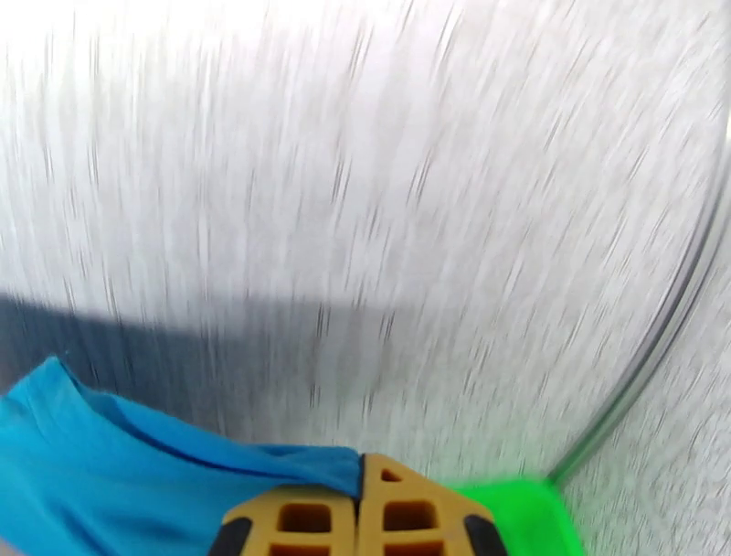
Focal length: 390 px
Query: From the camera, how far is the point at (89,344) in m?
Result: 0.308 m
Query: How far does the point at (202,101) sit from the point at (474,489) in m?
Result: 0.542 m
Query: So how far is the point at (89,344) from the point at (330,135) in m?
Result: 0.309 m
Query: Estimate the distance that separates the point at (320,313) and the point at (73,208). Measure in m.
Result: 0.230 m
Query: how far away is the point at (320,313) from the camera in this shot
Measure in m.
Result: 0.305 m
